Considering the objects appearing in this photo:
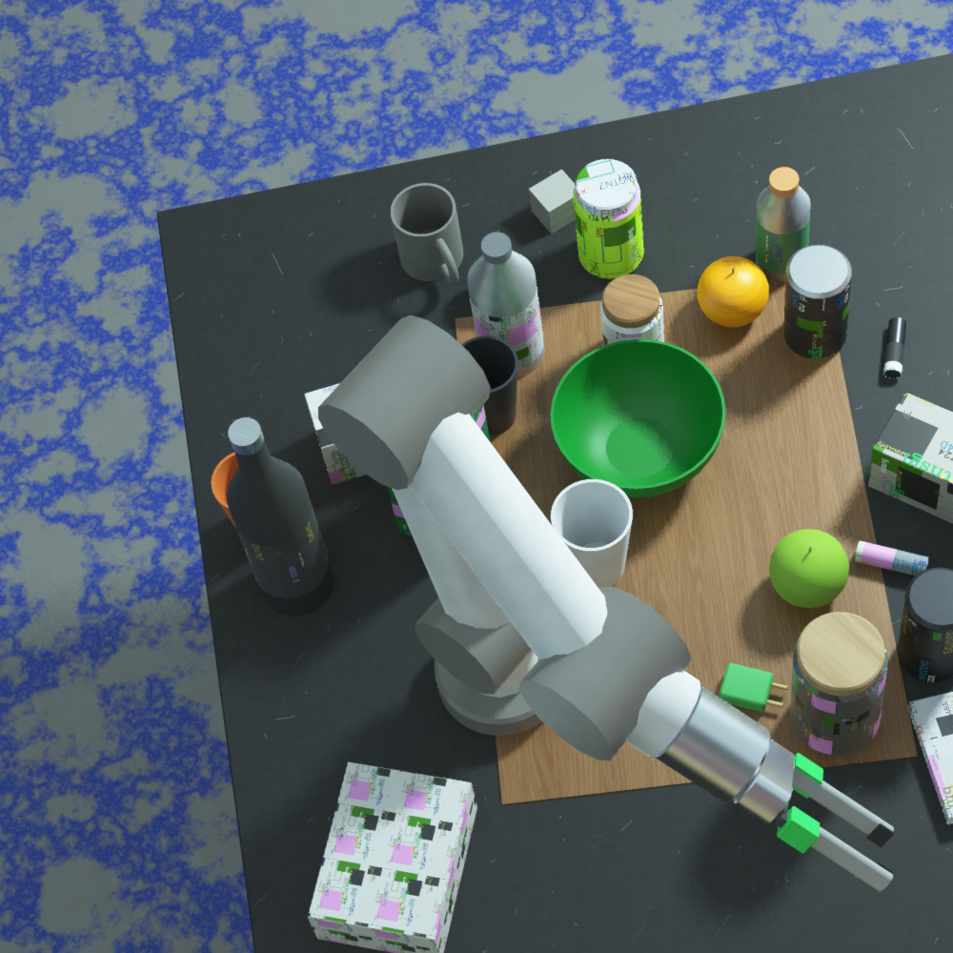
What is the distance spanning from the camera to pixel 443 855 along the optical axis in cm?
219.3

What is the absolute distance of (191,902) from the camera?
9.954 feet

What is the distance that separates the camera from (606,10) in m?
3.699

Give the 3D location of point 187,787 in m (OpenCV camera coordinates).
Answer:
(-0.379, 0.408, 3.114)

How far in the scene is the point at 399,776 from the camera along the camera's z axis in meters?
2.237

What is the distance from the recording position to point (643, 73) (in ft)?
11.910

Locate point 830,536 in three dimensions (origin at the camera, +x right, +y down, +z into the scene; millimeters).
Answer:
(346, 58, 2324)

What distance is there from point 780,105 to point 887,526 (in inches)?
21.50

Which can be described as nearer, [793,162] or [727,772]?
[727,772]

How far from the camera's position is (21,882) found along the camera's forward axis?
3.070 meters

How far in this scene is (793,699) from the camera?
7.319ft

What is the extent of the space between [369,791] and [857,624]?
0.480m

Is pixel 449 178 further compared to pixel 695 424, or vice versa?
pixel 449 178

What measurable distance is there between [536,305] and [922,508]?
443mm

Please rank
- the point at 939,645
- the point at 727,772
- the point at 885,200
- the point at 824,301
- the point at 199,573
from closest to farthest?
the point at 727,772
the point at 939,645
the point at 824,301
the point at 885,200
the point at 199,573

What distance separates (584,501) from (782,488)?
218 millimetres

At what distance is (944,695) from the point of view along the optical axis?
2.272 meters
